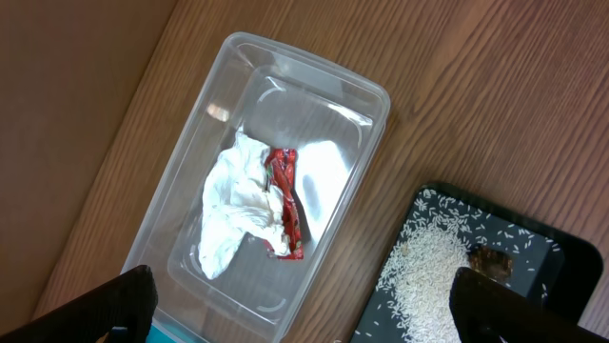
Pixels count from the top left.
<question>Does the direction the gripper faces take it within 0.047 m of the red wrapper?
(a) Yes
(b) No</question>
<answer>(b)</answer>
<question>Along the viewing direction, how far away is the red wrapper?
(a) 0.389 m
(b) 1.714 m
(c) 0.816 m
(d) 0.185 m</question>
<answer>(a)</answer>
